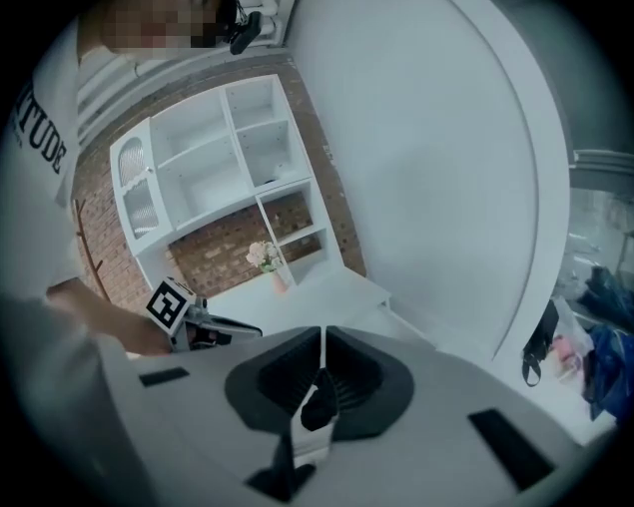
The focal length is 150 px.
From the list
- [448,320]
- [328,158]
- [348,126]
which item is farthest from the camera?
[328,158]

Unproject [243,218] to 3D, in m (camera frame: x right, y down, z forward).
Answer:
(-0.472, -0.225, 0.899)

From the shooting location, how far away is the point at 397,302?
993mm

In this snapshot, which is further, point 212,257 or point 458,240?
point 212,257

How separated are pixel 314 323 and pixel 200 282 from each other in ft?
2.86

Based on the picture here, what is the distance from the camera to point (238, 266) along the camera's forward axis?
0.95 m

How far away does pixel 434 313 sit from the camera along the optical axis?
676mm

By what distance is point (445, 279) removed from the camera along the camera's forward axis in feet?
1.82

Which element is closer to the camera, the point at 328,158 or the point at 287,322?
the point at 287,322

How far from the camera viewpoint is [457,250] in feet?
1.50

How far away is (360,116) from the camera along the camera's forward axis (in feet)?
1.94

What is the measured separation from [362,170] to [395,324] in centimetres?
80.5

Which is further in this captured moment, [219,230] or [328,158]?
[328,158]

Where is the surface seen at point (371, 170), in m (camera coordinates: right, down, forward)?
(0.294, -0.452, 0.726)

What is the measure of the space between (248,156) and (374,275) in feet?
4.05

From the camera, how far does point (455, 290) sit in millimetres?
515

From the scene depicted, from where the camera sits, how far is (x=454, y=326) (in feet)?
1.83

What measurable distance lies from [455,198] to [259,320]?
3.069 feet

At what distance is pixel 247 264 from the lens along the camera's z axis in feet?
3.17

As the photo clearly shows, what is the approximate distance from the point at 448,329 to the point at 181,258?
1670 mm

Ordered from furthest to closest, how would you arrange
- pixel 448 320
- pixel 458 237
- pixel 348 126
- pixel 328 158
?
pixel 328 158, pixel 348 126, pixel 448 320, pixel 458 237

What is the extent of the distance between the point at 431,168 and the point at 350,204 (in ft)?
2.19

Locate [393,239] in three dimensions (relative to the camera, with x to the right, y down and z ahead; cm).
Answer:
(43.8, -8.3, 80.0)
